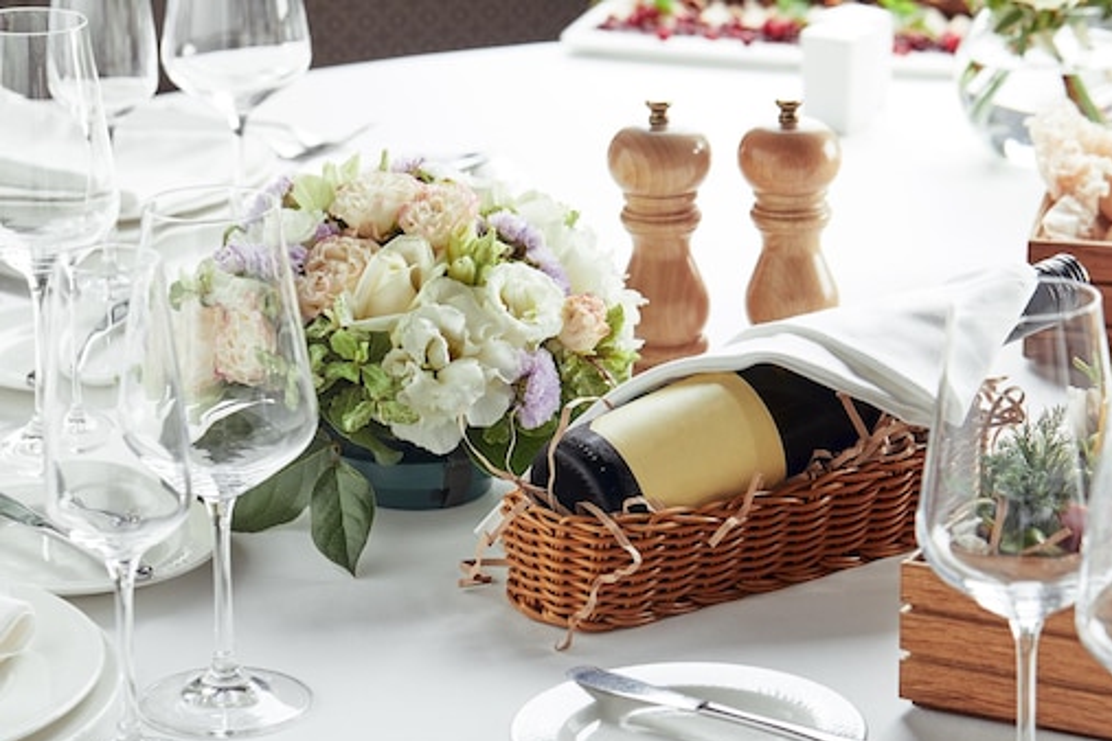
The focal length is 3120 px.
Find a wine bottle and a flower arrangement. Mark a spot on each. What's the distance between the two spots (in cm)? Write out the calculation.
Wine bottle: pixel (709, 435), depth: about 145.8 cm
Flower arrangement: pixel (437, 332), depth: about 149.9 cm
Difference across the image: about 13.9 cm
Depth difference = 149.9 - 145.8 = 4.1 cm
Total distance = sqrt(difference across the image^2 + depth difference^2) = sqrt(13.9^2 + 4.1^2) = 14.5 cm
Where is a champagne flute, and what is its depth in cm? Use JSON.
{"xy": [1018, 498], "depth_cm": 120.0}
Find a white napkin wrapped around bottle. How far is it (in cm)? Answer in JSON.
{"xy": [863, 343], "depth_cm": 149.1}
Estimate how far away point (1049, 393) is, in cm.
118.9
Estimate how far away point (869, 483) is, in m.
1.501
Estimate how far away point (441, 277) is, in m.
1.519
